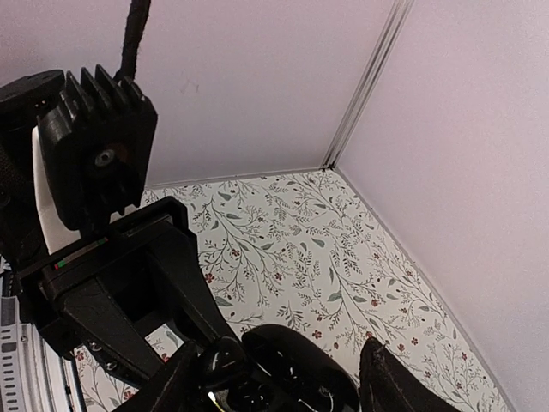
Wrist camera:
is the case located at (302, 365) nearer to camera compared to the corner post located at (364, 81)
yes
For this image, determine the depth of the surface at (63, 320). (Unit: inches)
Looks like 4.2 inches.
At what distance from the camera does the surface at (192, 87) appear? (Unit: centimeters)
Roughly 53.5 centimeters from the viewpoint.
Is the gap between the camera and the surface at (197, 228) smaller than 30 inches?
yes
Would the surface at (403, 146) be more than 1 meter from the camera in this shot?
no
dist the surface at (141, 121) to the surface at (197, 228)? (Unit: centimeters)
Just about 48.9 centimeters.
